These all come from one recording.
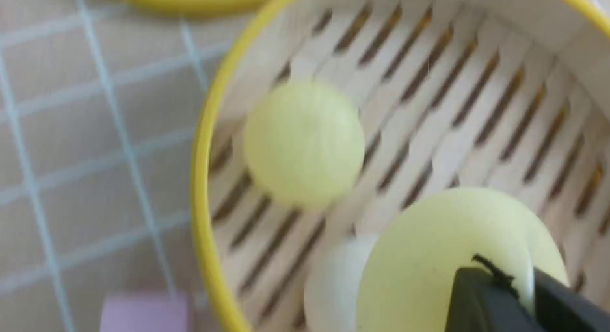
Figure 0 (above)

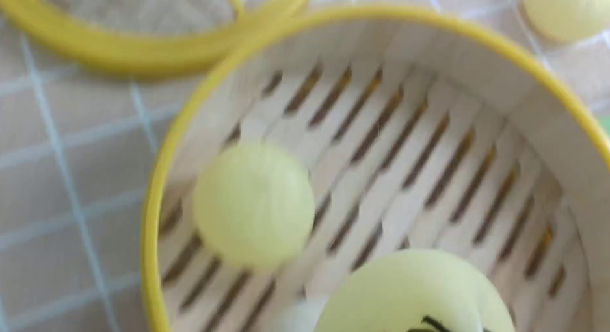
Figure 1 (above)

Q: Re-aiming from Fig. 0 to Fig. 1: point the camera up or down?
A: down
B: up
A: B
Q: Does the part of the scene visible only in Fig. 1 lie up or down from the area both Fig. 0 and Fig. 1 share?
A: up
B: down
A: A
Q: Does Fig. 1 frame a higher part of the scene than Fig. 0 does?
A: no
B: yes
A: B
